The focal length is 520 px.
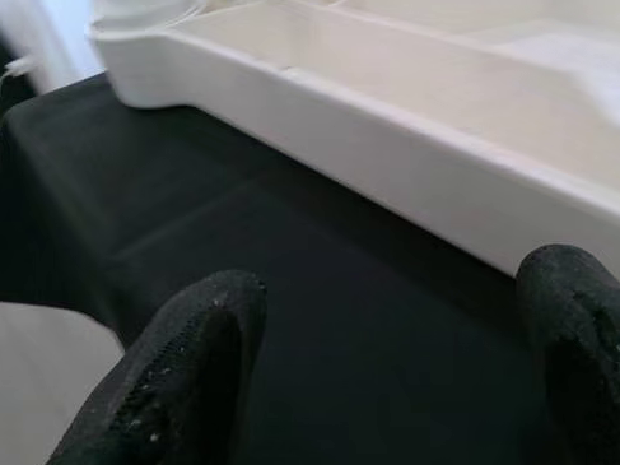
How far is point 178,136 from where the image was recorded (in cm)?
26.4

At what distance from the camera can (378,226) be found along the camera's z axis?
0.182m

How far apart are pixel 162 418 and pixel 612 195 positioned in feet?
0.312

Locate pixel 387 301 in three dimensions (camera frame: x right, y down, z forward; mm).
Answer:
(24, 21, 155)

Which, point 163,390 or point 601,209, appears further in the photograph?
point 601,209

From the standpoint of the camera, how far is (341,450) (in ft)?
0.407

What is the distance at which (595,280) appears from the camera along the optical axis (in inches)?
2.99

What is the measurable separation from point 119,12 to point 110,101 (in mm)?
64

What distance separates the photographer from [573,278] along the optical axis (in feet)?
0.256

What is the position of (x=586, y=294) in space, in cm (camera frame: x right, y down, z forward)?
(4.0, 0.9, 7.2)

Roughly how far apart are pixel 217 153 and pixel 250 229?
0.062 m

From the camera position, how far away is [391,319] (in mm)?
150

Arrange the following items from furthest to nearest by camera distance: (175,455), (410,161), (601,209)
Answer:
(410,161) > (601,209) > (175,455)

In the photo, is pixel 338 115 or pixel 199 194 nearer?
pixel 338 115

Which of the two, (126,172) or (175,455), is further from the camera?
(126,172)

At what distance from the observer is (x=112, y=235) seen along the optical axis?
0.219 metres

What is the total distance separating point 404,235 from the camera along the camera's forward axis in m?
0.175

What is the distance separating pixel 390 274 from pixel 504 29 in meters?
0.173

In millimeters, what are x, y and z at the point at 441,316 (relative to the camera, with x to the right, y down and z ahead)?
(38, 24, 146)

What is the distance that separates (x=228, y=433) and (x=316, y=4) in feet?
0.642

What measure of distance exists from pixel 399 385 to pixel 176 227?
11.8 centimetres

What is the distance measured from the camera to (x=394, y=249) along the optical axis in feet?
0.562

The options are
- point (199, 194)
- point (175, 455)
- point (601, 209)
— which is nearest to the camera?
point (175, 455)
